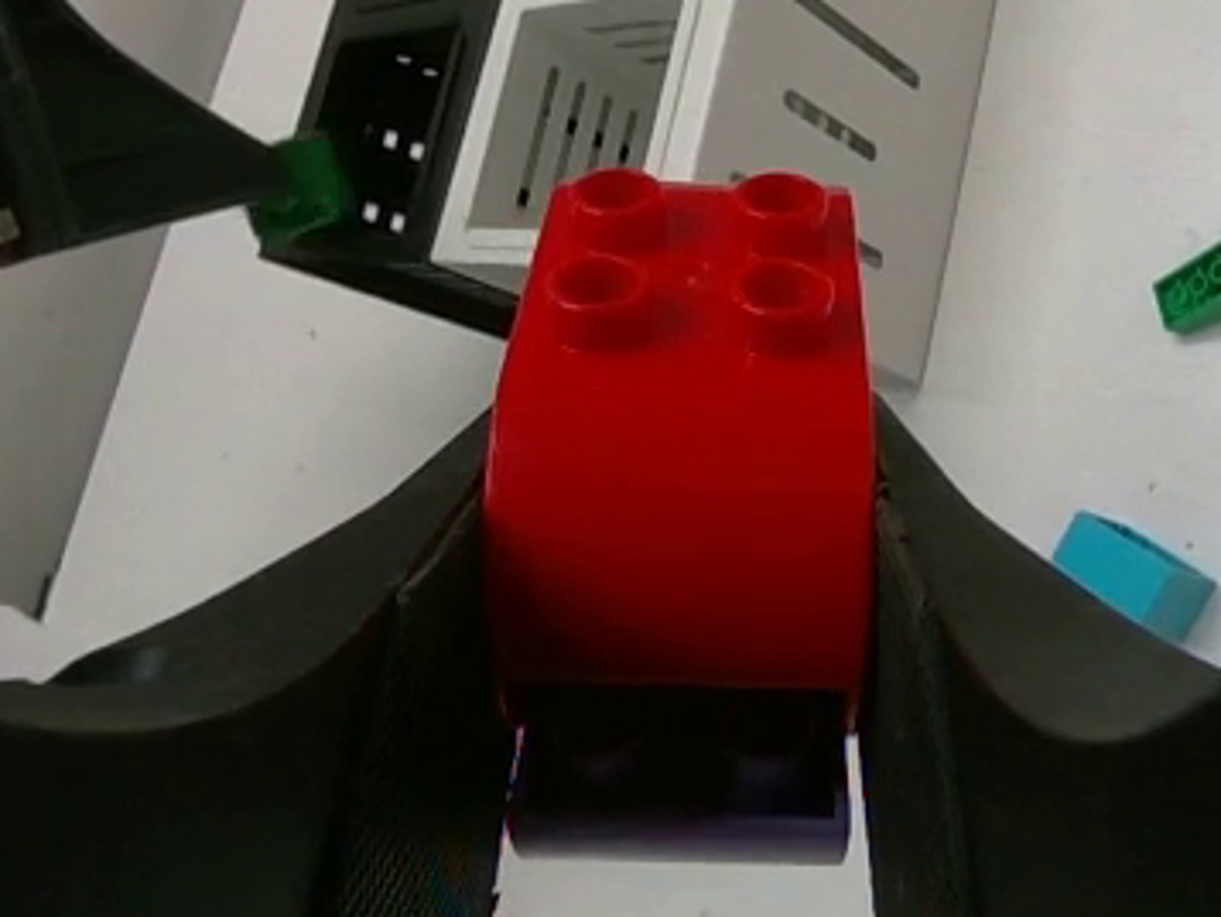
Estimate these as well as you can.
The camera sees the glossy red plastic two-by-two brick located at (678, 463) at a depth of 11.0 cm.
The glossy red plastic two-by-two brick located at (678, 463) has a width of 3.1 cm.
